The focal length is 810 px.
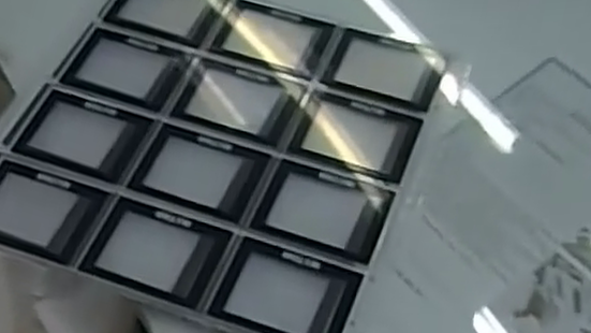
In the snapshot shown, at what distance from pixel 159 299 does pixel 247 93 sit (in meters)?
0.176

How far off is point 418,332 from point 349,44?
0.226 meters

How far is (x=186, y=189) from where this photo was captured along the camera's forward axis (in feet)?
1.853

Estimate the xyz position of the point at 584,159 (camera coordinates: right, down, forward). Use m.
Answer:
(0.209, -0.005, 0.579)

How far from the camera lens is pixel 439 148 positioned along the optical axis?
1.877 feet

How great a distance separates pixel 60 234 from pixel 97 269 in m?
0.044

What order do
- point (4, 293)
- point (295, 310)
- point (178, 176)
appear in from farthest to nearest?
point (4, 293), point (178, 176), point (295, 310)

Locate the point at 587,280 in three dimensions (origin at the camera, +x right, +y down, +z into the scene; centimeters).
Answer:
(19.3, 7.5, 52.3)

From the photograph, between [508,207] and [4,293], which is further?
[4,293]

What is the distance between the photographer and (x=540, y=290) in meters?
0.519

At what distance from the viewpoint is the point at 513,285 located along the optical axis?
0.526 m

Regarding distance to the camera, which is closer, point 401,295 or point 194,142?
point 401,295

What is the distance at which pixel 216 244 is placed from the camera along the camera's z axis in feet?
1.776

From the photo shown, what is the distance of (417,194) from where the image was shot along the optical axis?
1.825 ft

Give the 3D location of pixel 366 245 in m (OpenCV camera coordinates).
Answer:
(0.047, 0.053, 0.536)

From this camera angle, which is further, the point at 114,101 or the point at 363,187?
the point at 114,101

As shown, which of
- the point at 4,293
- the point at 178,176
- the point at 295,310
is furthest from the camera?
the point at 4,293

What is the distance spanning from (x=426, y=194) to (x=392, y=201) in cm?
2.5

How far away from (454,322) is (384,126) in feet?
0.499

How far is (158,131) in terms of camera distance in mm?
599

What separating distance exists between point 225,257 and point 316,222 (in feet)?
0.212

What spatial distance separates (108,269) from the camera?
21.28 inches

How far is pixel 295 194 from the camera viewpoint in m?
0.555
